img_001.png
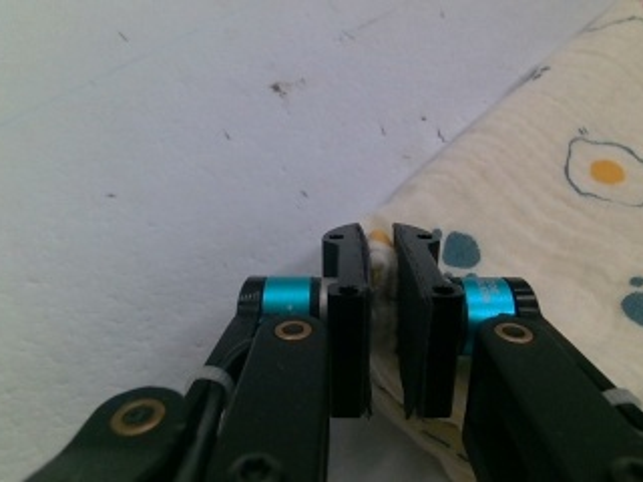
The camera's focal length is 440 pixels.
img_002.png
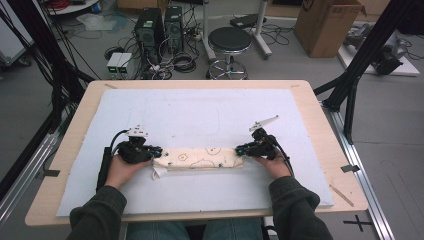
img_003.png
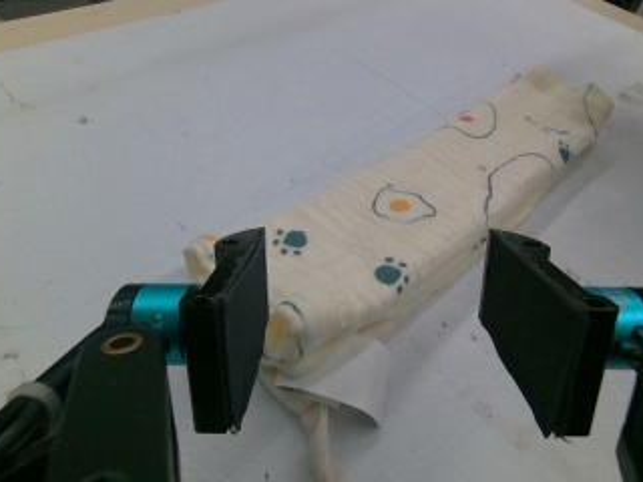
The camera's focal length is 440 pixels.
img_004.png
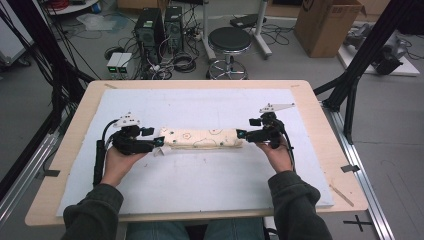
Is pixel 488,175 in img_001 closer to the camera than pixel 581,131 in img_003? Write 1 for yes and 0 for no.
1
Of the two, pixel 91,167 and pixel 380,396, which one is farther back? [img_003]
pixel 91,167
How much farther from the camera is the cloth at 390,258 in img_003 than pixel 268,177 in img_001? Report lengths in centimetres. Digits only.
4.4
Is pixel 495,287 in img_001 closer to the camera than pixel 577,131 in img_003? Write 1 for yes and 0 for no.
1
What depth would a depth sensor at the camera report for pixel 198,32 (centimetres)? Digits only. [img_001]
16.1
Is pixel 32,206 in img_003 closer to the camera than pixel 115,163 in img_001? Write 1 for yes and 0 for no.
0
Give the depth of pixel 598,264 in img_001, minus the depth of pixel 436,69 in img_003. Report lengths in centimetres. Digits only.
-23.6
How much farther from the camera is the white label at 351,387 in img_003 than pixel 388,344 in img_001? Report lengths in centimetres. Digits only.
6.7
